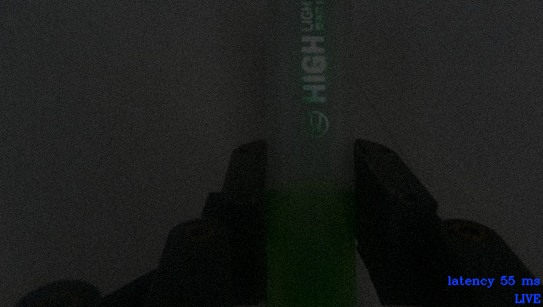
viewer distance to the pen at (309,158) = 8.4 cm.
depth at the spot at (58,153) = 15.5 cm.
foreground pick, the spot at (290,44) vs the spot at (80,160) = The spot at (290,44).
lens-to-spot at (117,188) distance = 15.0 cm.
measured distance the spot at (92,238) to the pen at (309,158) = 10.2 cm.
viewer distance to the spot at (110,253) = 14.3 cm.
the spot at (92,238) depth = 14.4 cm.
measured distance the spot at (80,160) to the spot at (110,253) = 4.0 cm.
